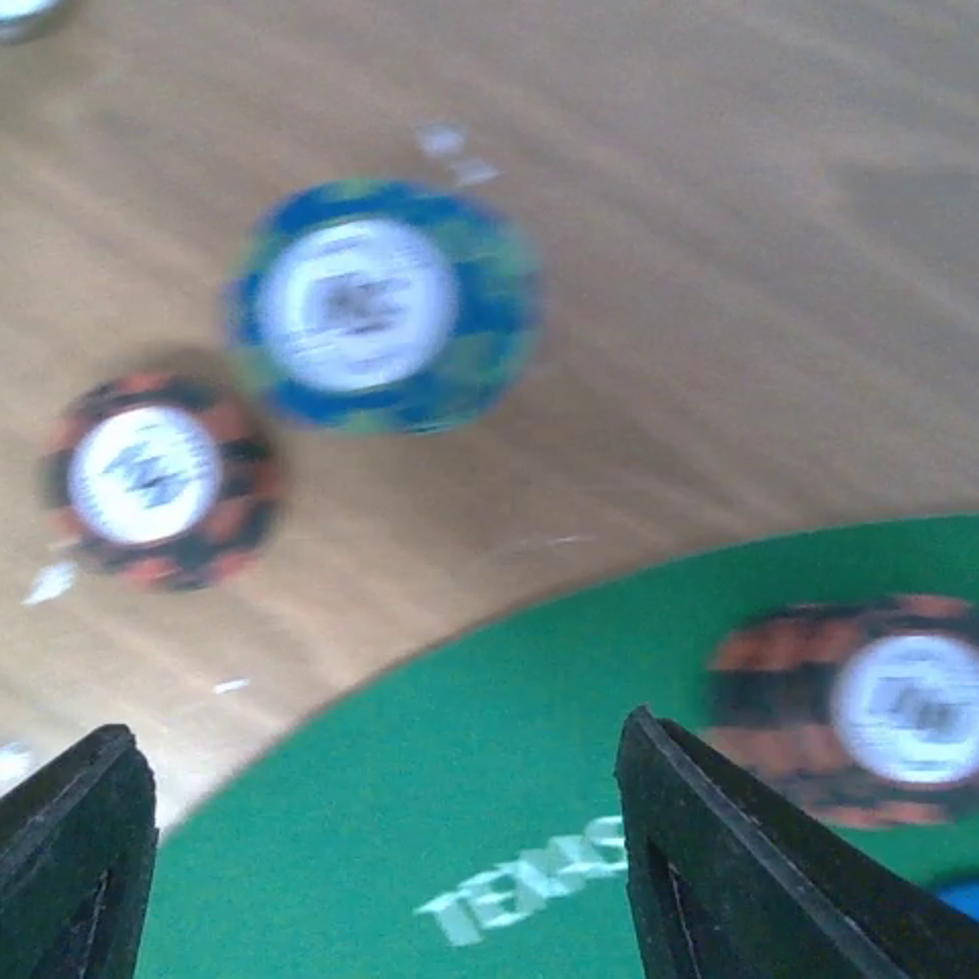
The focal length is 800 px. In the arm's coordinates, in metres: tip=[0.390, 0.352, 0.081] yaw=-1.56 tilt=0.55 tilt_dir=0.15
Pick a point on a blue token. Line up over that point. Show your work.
Blue token: at (382, 294)
Spot straight below the gripper: (414, 685)
Offset right in the picture ≈ -0.002 m
Offset up in the picture ≈ 0.065 m
Picture right, in the arm's axes = (cos(yaw), sin(yaw)) = (cos(-1.56), sin(-1.56)) = (0.011, -1.000)
Picture up, in the arm's axes = (-sin(yaw), cos(yaw)) = (1.000, 0.011)
Move = offset right × picture right + offset up × picture up = -0.002 × (0.011, -1.000) + 0.065 × (1.000, 0.011) = (0.065, 0.003) m
Goal = tip + move = (0.390, 0.352) + (0.065, 0.003) = (0.455, 0.355) m
Length of the move = √(0.065² + 0.003²) = 0.065 m
Already lined up (within 0.02 m)? 0.065 ≥ 0.02, so no
